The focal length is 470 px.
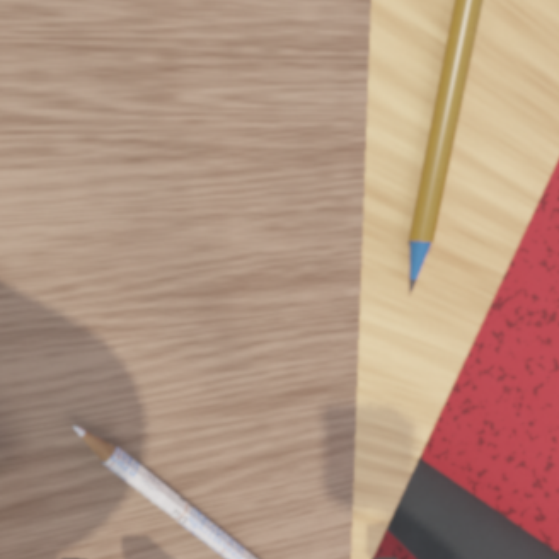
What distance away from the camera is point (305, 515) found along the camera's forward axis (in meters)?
0.189

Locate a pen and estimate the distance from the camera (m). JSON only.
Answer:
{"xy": [449, 103], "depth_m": 0.179}

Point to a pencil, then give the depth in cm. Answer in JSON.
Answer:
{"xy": [183, 512], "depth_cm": 15.6}

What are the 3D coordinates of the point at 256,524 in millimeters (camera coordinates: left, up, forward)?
(10, -100, 179)

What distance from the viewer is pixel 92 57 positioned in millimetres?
134

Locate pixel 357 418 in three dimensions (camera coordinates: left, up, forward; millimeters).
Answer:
(-30, -58, 192)

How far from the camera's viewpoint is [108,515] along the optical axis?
152 millimetres

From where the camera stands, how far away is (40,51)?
0.421ft

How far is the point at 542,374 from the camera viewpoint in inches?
20.21

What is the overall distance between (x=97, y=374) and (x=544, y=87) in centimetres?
19.5

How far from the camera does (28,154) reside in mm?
129

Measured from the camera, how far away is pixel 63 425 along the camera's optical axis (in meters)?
0.141

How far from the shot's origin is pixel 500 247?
209 mm
